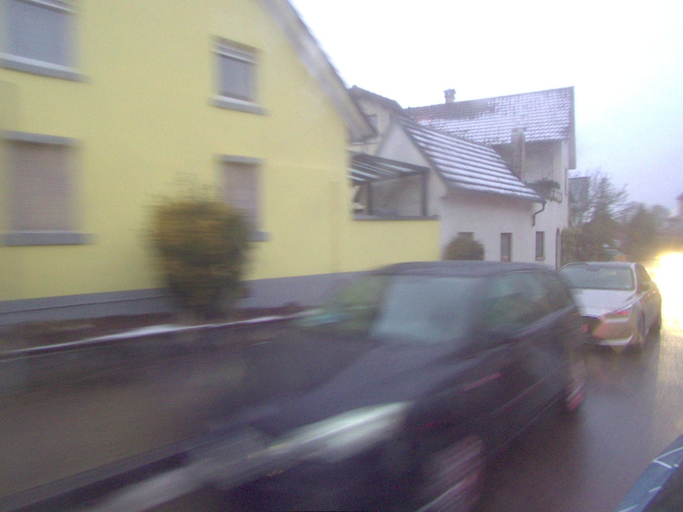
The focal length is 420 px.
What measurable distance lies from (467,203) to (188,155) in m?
8.45

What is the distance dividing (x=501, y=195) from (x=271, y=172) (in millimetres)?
8436

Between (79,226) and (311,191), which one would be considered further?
(311,191)

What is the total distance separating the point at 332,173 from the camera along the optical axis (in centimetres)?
1042

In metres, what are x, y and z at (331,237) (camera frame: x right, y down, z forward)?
(-0.25, -0.45, 10.50)

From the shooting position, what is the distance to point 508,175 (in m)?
17.0

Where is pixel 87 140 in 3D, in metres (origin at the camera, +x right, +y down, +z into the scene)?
(-4.31, -1.90, 7.03)

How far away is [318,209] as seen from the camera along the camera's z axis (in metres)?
10.2

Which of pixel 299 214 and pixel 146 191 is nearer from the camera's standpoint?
pixel 146 191

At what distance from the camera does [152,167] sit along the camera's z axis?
7.75 m

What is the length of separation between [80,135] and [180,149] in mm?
1692

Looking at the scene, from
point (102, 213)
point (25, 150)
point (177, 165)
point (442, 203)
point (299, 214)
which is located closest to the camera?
point (25, 150)

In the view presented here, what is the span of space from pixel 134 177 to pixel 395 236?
21.6 feet

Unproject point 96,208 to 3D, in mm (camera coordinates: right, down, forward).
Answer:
(-4235, -788, 7176)

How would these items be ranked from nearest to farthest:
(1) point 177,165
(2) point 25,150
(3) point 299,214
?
1. (2) point 25,150
2. (1) point 177,165
3. (3) point 299,214

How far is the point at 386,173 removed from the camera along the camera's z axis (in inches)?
522

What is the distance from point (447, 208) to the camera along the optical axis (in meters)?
12.3

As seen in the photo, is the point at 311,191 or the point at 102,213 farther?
the point at 311,191

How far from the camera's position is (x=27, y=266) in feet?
21.6

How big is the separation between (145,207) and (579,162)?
86.1ft

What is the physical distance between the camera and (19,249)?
6.50 meters

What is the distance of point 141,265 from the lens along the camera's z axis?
303 inches

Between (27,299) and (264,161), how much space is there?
16.4 ft
